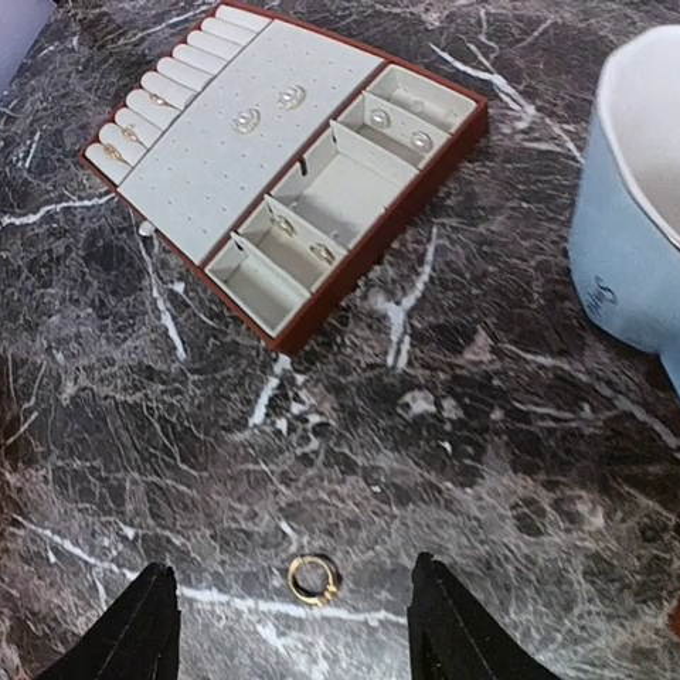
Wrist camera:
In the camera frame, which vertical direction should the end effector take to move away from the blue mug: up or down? down
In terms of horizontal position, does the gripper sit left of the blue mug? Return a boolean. True
